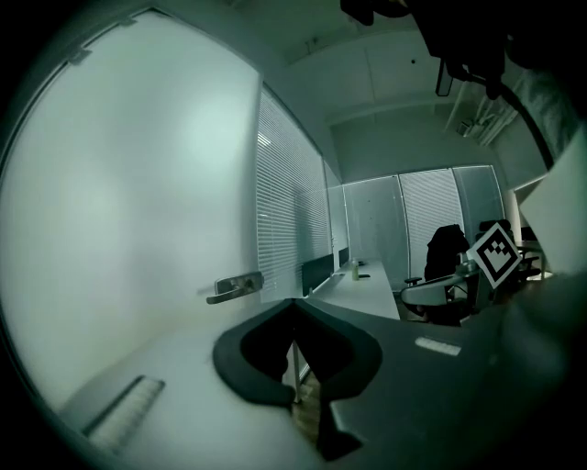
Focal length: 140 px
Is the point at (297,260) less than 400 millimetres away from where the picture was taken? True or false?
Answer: false
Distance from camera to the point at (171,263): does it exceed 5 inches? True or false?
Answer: true
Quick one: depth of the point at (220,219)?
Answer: 48.1 centimetres
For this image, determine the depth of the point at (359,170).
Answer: 252.6 centimetres
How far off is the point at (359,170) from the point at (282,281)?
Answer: 272.4 centimetres
